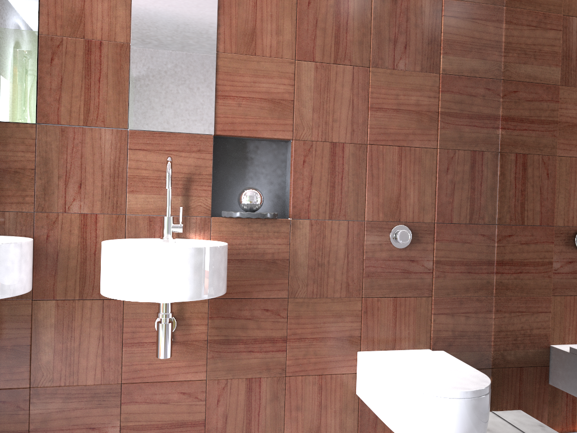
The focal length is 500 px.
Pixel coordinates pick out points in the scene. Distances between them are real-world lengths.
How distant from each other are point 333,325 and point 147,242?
81 centimetres

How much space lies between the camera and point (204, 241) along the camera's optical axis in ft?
6.11

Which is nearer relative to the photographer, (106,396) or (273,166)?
(106,396)

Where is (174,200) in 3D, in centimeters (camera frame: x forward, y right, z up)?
(191, -43, 6)

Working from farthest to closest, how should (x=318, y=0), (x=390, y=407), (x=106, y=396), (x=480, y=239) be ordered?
(x=480, y=239), (x=318, y=0), (x=106, y=396), (x=390, y=407)

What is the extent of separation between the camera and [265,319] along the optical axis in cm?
199

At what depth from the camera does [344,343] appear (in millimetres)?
2065

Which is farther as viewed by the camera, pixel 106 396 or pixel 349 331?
pixel 349 331

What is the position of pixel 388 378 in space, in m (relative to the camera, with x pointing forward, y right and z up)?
(1.77, 0.35, -0.57)

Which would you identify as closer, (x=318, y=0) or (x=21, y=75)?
(x=21, y=75)

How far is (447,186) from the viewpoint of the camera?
7.02 ft

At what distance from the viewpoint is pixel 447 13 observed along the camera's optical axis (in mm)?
2125

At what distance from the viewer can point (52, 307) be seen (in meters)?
1.82

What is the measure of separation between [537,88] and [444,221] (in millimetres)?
633

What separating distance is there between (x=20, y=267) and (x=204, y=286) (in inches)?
22.4

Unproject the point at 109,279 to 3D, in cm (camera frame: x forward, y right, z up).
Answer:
(155, -56, -20)

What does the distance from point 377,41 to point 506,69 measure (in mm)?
589

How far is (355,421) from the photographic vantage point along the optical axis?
2.08m

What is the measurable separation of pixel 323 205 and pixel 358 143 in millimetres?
296

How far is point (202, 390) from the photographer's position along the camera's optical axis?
194 cm

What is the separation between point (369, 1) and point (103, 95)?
113 cm

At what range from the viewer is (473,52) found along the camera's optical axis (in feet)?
7.07

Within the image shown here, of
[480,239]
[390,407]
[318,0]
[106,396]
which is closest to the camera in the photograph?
[390,407]
